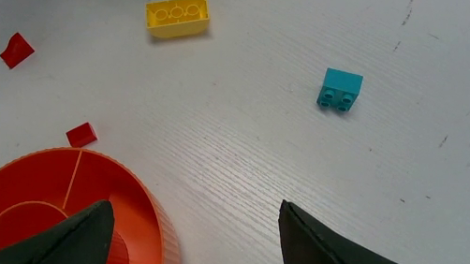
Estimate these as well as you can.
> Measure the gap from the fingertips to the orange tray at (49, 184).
17.4 cm
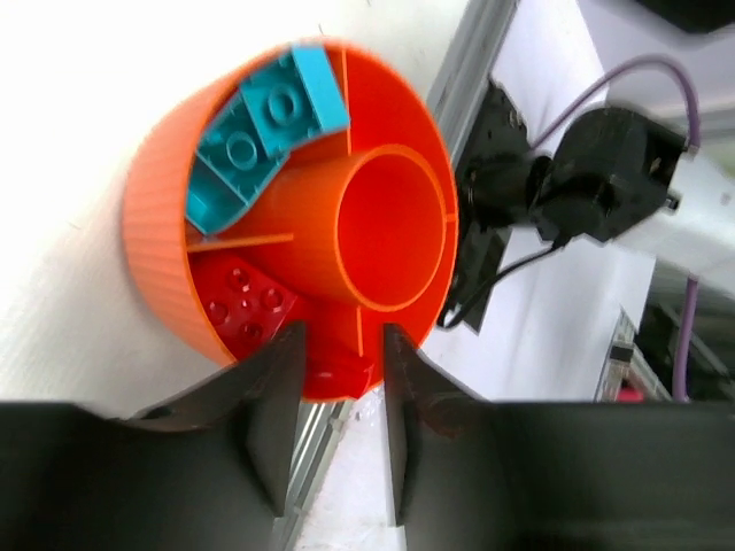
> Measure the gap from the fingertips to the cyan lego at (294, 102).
8.6 cm
